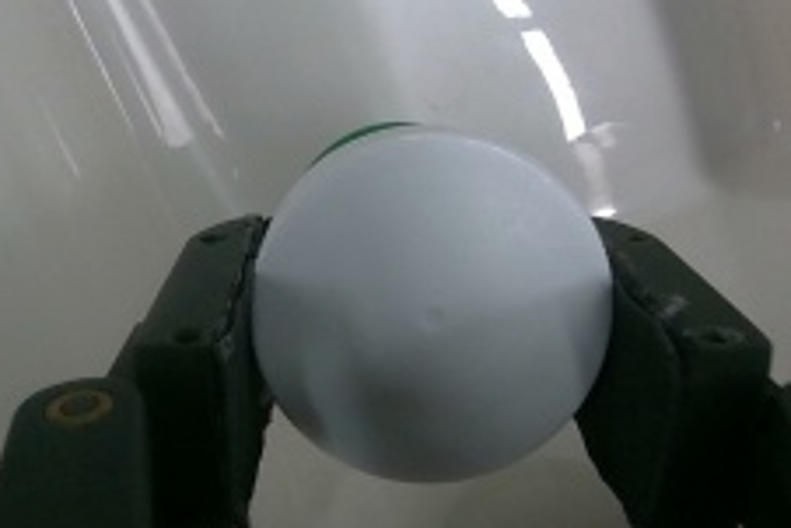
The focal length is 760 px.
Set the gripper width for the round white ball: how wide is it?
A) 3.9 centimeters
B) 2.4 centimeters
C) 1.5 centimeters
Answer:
A
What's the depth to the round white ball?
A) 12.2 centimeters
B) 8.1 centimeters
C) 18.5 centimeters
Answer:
B
